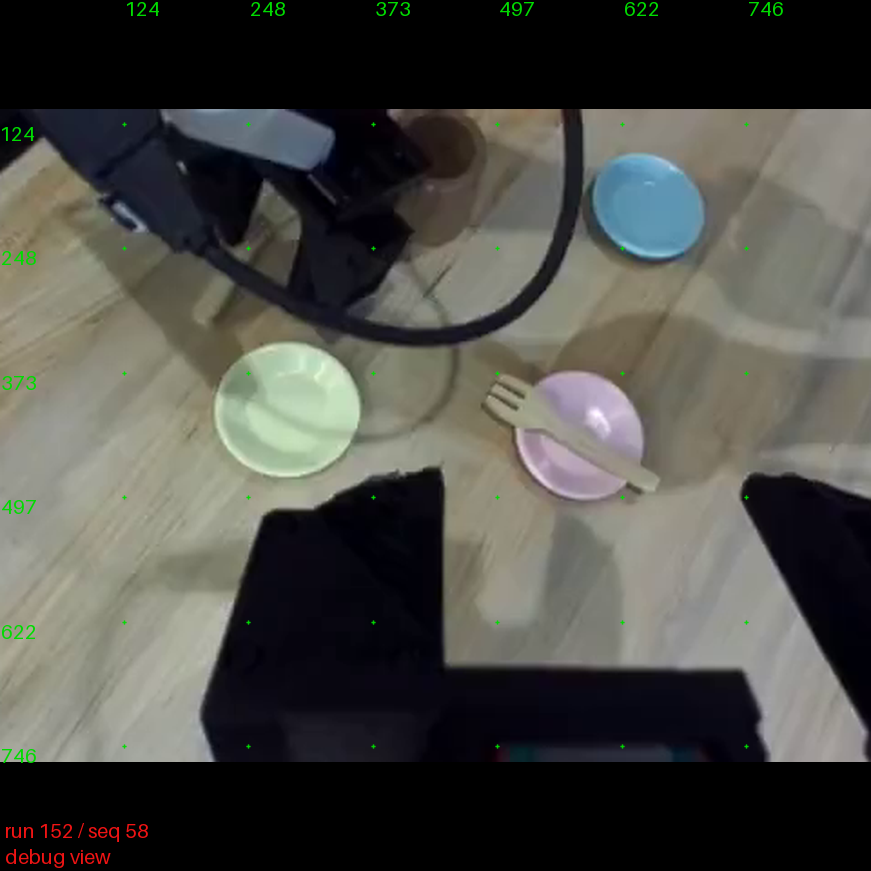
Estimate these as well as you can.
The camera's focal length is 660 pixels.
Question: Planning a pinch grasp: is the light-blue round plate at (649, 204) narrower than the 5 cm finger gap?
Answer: No

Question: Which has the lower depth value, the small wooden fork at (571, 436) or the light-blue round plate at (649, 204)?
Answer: Looks like the small wooden fork.

